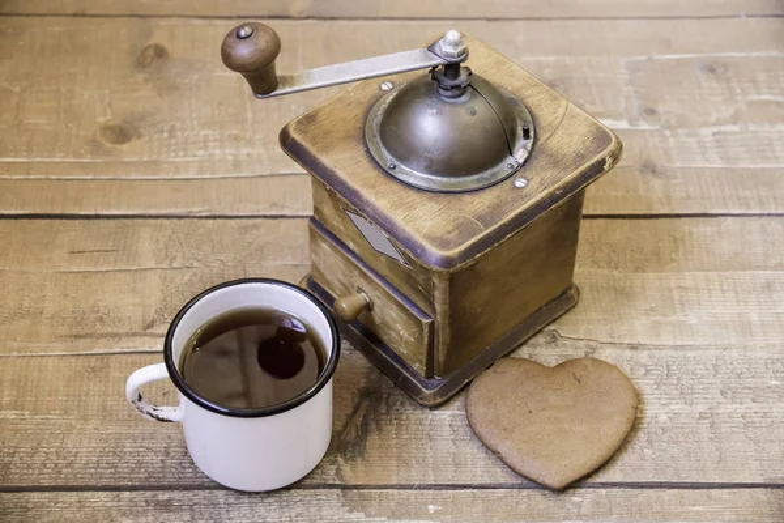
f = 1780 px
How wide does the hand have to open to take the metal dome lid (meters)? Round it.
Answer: 0.08 m
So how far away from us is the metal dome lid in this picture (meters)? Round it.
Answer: 0.82 m
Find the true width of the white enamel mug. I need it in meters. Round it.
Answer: 0.09 m
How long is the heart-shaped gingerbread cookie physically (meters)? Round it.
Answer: 0.08 m
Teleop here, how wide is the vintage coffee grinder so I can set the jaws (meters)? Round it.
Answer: 0.16 m
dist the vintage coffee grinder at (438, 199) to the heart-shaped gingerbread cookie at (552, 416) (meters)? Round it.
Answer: 0.12 m
